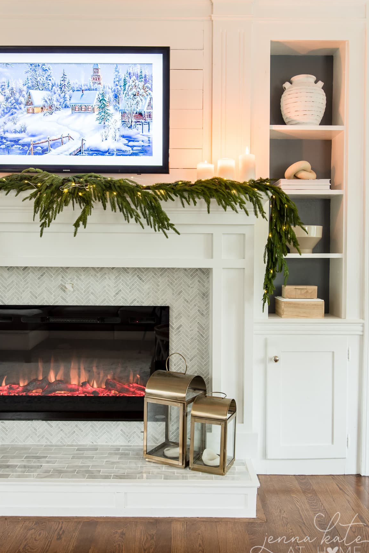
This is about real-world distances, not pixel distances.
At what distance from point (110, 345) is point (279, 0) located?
2.09 metres

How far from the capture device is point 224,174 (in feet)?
6.86

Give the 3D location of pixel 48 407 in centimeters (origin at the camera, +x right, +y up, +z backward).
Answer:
(-76, -74, -232)

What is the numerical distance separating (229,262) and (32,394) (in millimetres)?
1341

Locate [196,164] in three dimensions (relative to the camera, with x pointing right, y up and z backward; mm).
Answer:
(64, 610, -2254)

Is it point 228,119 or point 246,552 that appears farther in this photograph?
point 228,119

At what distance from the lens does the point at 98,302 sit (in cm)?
230

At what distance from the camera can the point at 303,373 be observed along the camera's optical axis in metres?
2.28

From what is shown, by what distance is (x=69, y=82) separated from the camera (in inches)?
87.6

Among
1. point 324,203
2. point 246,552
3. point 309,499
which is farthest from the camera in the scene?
point 324,203

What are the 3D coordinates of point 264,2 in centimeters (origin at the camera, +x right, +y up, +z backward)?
(43, 148, -224)

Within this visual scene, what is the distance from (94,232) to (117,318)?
51cm

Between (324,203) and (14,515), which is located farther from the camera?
(324,203)

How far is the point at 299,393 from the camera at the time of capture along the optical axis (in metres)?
2.28

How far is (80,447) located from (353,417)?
1.52 m

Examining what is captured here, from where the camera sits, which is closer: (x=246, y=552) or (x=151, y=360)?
(x=246, y=552)

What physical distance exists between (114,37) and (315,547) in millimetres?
2618

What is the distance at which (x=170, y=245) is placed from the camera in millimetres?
2097

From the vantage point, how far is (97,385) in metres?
2.35

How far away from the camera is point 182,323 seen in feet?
7.51

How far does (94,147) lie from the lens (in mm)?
2237

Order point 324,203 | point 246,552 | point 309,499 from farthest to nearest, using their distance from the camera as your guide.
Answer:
point 324,203
point 309,499
point 246,552

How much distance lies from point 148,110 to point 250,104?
551mm
